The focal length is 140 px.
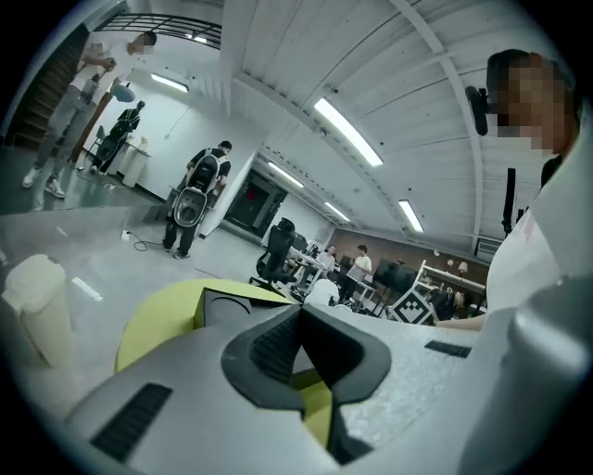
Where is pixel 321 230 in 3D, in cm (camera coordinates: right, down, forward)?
(82.4, -20.0, 492.7)

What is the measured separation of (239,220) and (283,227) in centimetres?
303.6

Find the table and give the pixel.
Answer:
[158,320]

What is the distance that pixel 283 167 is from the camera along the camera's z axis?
391.8 cm

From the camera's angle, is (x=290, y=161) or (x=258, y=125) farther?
(x=290, y=161)

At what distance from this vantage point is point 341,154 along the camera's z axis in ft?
7.665

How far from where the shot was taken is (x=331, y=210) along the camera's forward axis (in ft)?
15.621

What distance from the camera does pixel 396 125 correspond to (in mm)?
1361

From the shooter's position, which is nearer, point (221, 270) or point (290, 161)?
point (221, 270)

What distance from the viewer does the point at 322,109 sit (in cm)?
133.0

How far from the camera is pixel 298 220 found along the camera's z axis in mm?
4565

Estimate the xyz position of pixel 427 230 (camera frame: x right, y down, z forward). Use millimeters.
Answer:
(3678, -160, 3142)

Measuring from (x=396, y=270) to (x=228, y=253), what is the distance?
176.84 inches

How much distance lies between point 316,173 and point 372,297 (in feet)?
13.425

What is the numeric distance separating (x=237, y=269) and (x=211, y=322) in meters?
2.398

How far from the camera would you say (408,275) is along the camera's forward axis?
10.851 feet

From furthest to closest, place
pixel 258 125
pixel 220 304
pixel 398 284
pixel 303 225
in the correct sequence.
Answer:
pixel 303 225, pixel 398 284, pixel 258 125, pixel 220 304

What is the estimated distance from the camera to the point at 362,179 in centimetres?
263.5
